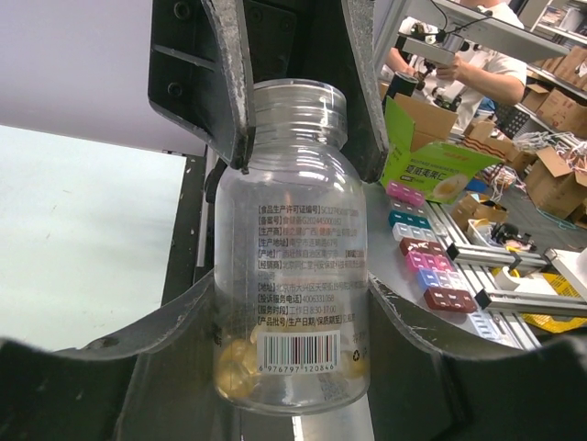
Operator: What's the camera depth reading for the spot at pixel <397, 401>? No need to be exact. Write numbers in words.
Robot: Nine centimetres.
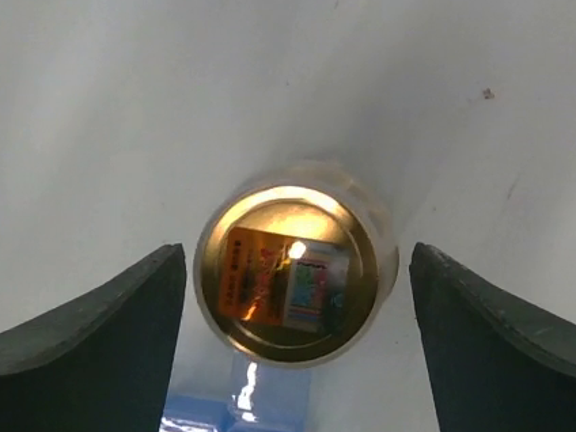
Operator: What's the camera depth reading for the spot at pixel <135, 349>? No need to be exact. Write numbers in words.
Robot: Eleven centimetres.
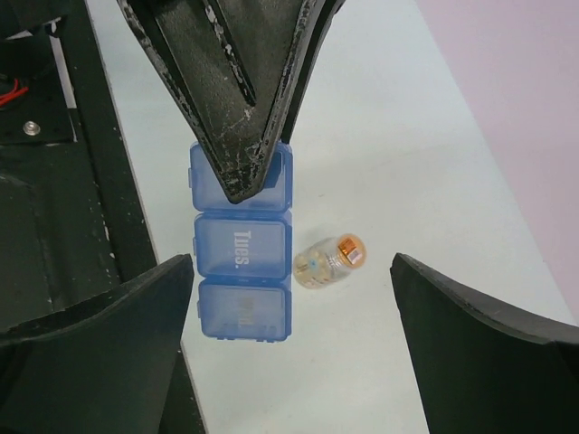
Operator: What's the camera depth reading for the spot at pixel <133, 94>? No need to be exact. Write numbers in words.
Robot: Forty-three centimetres.
